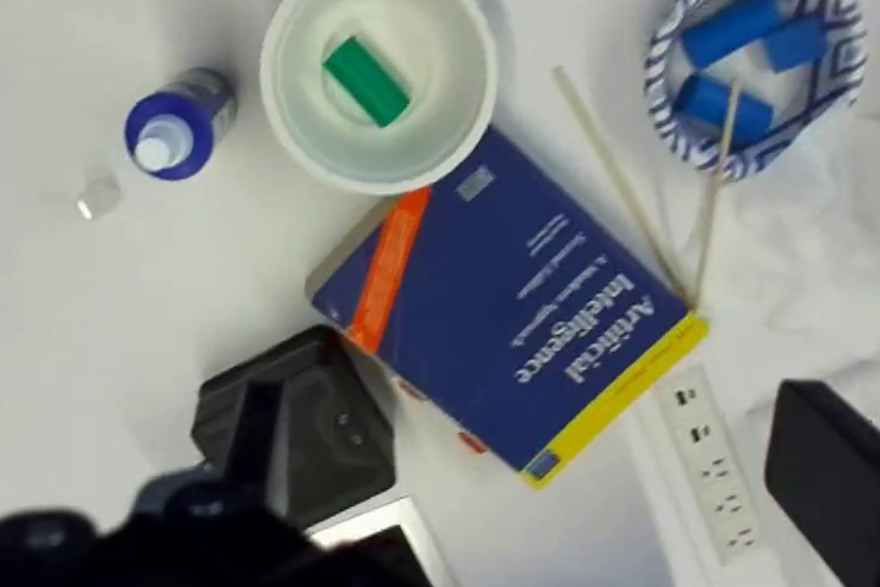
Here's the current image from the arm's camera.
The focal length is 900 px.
**Question:** If the bottle at pixel (185, 115) were in the middle of the frame, which direction, left or right, would the camera turn to put the thick book there instead?
**Answer:** right

**Question:** Copying the photo's arrangement of the thick book and the bottle at pixel (185, 115) onto a shelf, which side would the thick book occupy, left or right?
**Answer:** right

**Question:** If y counts upward from the bottom of the image, does min(y of the bottle at pixel (185, 115), y of the thick book) equal the y of the bottle at pixel (185, 115)?
**Answer:** no

